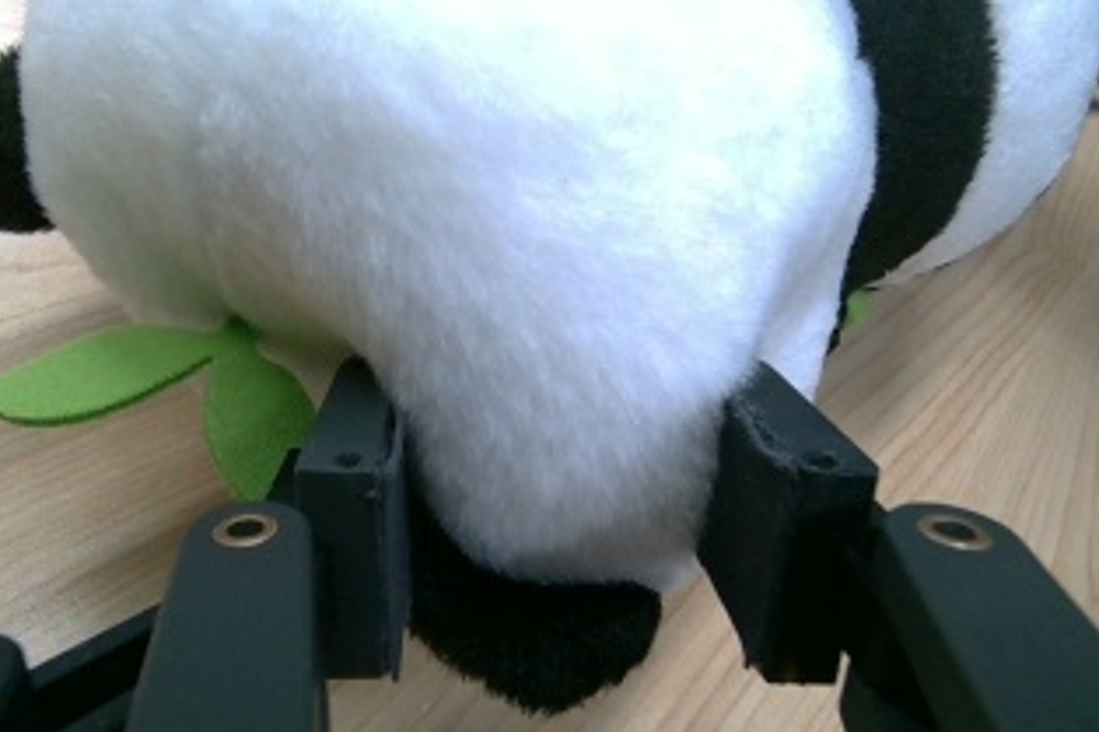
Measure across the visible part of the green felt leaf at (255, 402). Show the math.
True size: about 1.4 cm
Endpoints: (211, 444), (285, 375)
Apparent size = sqrt((285 - 211)^2 + (444 - 375)^2) = 101 px
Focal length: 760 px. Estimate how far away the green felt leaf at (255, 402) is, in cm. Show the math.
Depth = focal length * true size / apparent size = 760 * 1.4 / 101 = 10.5 cm
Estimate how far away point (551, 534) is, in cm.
8.6
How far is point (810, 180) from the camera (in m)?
0.085
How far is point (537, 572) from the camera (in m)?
0.089
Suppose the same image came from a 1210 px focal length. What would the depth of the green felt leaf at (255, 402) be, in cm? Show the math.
Depth = focal length * true size / apparent size = 1210 * 1.4 / 101 = 16.8 cm
